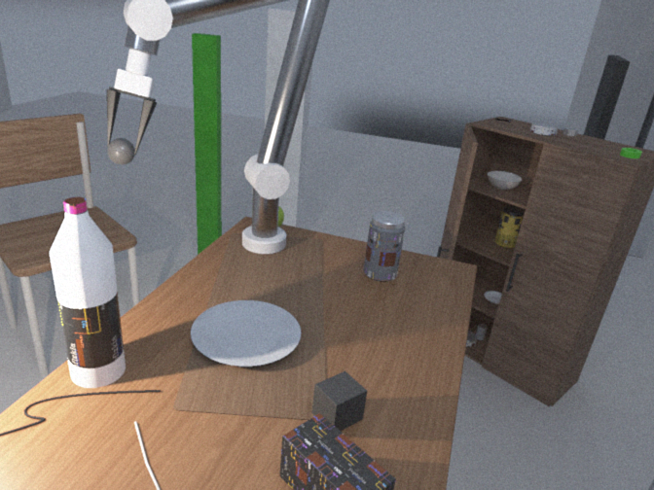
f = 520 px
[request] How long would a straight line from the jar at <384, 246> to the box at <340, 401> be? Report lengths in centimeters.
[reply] 47.8
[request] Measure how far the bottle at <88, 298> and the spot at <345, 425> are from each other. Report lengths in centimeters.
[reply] 43.2
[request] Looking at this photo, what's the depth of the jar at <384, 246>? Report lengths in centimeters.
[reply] 117.3
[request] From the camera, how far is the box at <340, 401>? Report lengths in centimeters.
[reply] 76.8
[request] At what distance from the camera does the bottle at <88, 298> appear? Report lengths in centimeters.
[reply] 75.0
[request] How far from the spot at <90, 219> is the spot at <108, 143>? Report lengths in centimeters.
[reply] 39.9
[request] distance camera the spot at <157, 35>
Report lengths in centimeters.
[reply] 100.9
